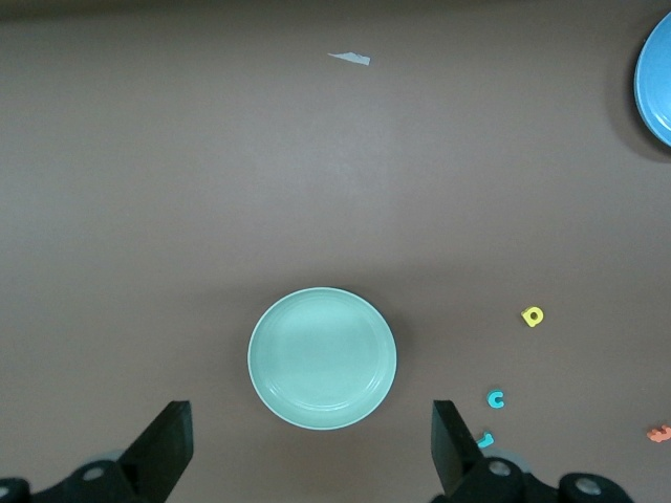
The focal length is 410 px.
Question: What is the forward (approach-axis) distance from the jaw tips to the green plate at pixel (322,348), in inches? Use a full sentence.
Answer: For the fingertips to be even with the green plate at pixel (322,348), the arm must advance 15.2 in.

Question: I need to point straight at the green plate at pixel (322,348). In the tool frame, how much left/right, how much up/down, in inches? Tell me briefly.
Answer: Go 0.5 in to the left and 3.9 in down.

